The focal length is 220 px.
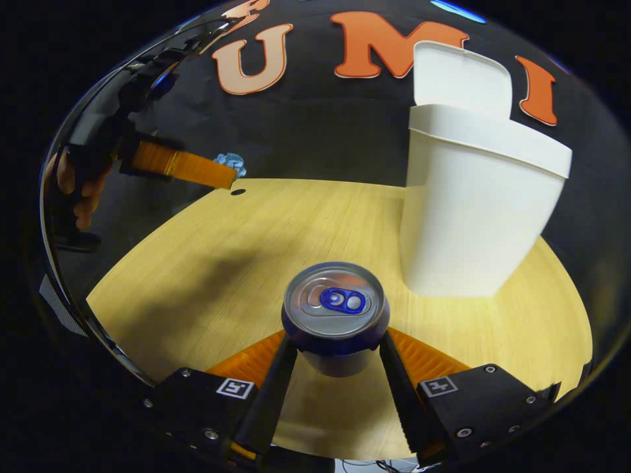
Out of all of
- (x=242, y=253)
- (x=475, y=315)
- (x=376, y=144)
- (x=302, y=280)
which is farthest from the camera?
(x=376, y=144)

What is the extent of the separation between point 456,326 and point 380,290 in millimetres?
225

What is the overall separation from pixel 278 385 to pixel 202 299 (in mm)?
273

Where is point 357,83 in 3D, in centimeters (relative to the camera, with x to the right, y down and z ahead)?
(9.5, -44.4, 39.3)

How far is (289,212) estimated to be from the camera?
1.706ft

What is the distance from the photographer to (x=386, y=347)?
0.362ft

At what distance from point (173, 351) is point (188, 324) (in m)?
0.059

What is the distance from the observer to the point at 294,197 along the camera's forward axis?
0.594 m

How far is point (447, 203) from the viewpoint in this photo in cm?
19.0

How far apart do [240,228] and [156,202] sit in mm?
535

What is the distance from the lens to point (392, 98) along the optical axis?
0.401 metres

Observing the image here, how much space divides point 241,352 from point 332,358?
0.056 m

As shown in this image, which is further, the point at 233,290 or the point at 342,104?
the point at 342,104

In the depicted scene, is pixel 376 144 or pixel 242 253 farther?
pixel 376 144

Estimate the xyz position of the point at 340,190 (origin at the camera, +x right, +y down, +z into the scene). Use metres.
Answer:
(0.074, -0.156, 0.615)

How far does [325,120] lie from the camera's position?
1.688 ft

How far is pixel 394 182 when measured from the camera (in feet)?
2.031

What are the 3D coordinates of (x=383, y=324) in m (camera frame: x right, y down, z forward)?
(0.036, 0.054, 0.100)

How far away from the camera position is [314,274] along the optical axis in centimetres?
11.5

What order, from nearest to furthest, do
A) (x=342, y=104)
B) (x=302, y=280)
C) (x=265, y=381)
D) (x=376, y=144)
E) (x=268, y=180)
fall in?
(x=265, y=381), (x=302, y=280), (x=342, y=104), (x=376, y=144), (x=268, y=180)

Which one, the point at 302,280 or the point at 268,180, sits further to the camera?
the point at 268,180

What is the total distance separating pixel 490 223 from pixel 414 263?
124mm

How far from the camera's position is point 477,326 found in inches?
8.21
